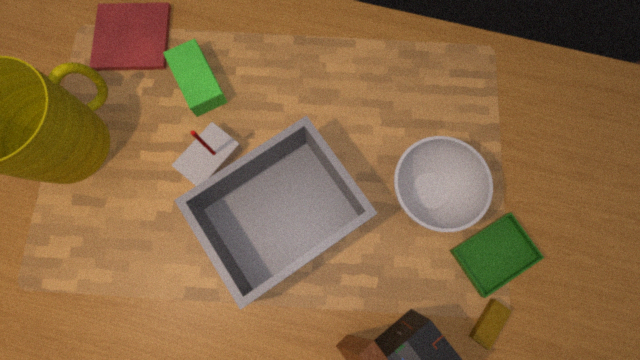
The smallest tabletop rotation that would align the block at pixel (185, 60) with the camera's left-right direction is 62°.
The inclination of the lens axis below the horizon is 77°.
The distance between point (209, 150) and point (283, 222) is 11 cm.
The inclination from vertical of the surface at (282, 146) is 1°.
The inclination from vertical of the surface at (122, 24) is 90°.
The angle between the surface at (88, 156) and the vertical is 5°.
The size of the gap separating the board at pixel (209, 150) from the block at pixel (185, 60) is 2 cm.
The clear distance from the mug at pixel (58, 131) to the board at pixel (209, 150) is 8 cm.
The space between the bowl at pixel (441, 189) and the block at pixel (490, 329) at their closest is 8 cm.
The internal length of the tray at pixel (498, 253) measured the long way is 7 cm.
